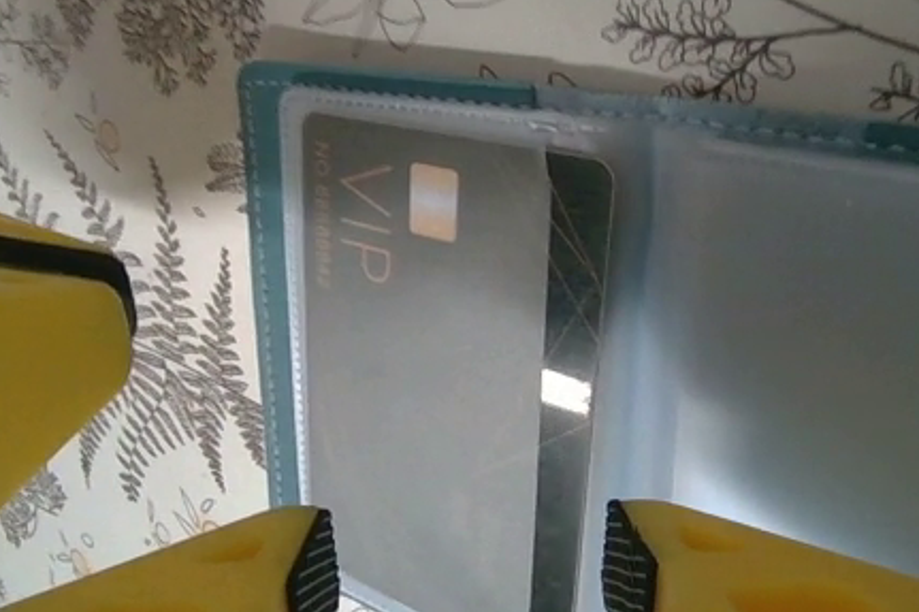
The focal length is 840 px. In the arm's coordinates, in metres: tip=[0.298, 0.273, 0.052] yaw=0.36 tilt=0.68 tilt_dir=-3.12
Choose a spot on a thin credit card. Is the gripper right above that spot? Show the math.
Thin credit card: pixel (450, 276)
Going straight down, the gripper lands at: (596, 439)
Gap right in the picture ≈ -0.023 m
Gap up in the picture ≈ 0.021 m
Picture right, in the arm's axes = (cos(yaw), sin(yaw)) = (cos(0.36), sin(0.36)) = (0.936, 0.352)
Picture up, in the arm's axes = (-sin(yaw), cos(yaw)) = (-0.352, 0.936)
Move = gap right × picture right + gap up × picture up = -0.023 × (0.936, 0.352) + 0.021 × (-0.352, 0.936) = (-0.029, 0.012) m
Target = tip + move = (0.298, 0.273) + (-0.029, 0.012) = (0.269, 0.285) m
Length of the move = √((-0.029)² + 0.012²) = 0.031 m
Lined up (within 0.02 m)? 0.031 ≥ 0.02, so no
